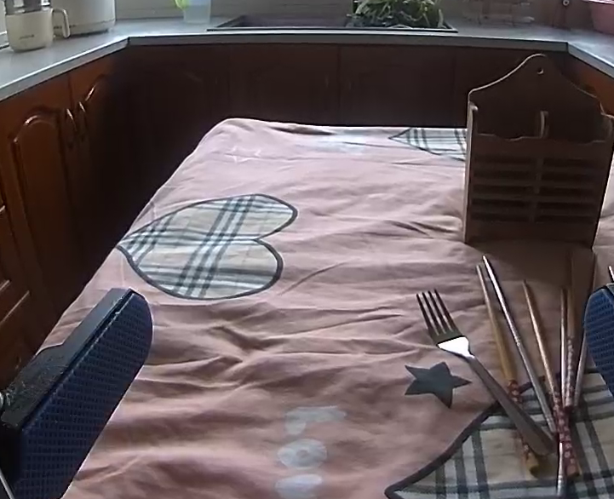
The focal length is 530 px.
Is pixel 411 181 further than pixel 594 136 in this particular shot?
Yes

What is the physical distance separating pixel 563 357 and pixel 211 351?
10.19 inches

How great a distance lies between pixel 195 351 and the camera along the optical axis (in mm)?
386

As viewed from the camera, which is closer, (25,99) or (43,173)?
(25,99)

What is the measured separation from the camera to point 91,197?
1.478 metres

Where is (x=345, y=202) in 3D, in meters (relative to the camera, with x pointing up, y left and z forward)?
(0.054, -0.043, 0.597)

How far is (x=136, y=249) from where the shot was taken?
20.31 inches

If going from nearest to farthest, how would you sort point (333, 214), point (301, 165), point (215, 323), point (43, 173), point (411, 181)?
point (215, 323) < point (333, 214) < point (411, 181) < point (301, 165) < point (43, 173)

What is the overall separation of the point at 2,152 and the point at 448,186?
977mm

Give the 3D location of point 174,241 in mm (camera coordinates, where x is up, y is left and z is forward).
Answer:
(5, 135, 526)

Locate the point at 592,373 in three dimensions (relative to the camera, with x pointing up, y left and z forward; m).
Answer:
(-0.100, -0.202, 0.337)

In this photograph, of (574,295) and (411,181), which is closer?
(574,295)

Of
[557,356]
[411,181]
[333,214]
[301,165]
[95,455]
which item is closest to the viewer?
[95,455]

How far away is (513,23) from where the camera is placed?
168.4cm

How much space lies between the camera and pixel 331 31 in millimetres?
1452

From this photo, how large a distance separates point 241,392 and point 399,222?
0.276m

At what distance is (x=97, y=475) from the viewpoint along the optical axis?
0.931ft

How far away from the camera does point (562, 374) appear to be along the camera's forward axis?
0.339m

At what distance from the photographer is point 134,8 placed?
203.6 centimetres

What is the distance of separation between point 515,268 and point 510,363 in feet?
0.446

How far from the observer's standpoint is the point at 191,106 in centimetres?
162.8

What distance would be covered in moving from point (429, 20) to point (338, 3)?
1.498 ft

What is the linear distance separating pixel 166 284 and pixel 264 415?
0.567 ft
